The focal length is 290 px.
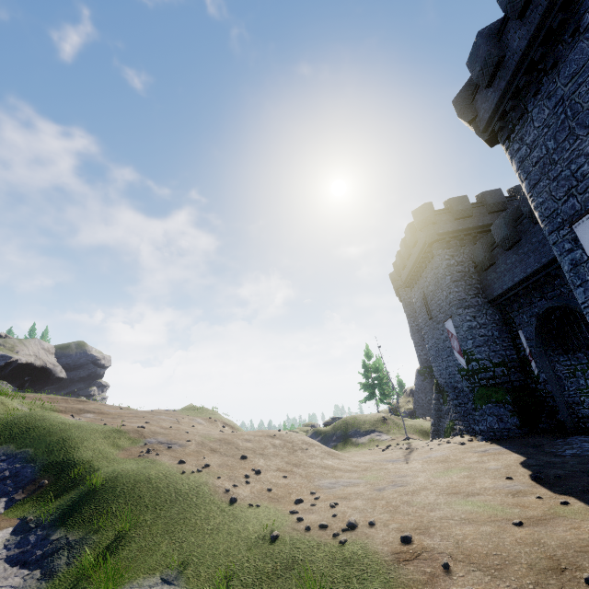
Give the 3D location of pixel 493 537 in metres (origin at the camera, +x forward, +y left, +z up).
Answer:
(6.55, -4.43, -5.40)

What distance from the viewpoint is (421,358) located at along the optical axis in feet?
158

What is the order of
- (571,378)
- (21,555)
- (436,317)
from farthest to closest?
(436,317)
(571,378)
(21,555)

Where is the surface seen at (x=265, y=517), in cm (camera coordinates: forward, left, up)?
(949, 93, -719)

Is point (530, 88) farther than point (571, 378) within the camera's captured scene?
No

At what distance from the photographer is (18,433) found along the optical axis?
15.8 meters

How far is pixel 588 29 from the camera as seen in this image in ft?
29.5

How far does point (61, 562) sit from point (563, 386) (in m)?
23.4

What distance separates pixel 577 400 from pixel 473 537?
1526 cm

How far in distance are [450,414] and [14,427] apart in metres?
29.8

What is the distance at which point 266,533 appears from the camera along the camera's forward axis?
8.55 m

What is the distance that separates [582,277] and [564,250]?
1195 mm

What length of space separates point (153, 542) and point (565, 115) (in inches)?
752

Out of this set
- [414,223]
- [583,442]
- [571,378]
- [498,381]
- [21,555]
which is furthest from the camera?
[414,223]

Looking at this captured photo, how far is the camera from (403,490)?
1051cm

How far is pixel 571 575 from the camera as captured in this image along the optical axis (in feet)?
16.9

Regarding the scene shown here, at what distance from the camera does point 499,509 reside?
7930mm

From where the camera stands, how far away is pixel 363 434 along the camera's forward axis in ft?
94.6

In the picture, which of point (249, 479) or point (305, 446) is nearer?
point (249, 479)

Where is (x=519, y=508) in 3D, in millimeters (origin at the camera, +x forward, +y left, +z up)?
(7840, -5990, -5696)

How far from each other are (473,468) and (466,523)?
5835mm

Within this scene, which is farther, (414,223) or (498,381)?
(414,223)

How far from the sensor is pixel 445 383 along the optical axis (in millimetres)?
26312
